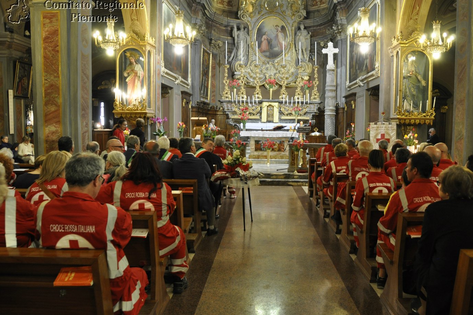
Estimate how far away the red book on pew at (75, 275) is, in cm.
205.3
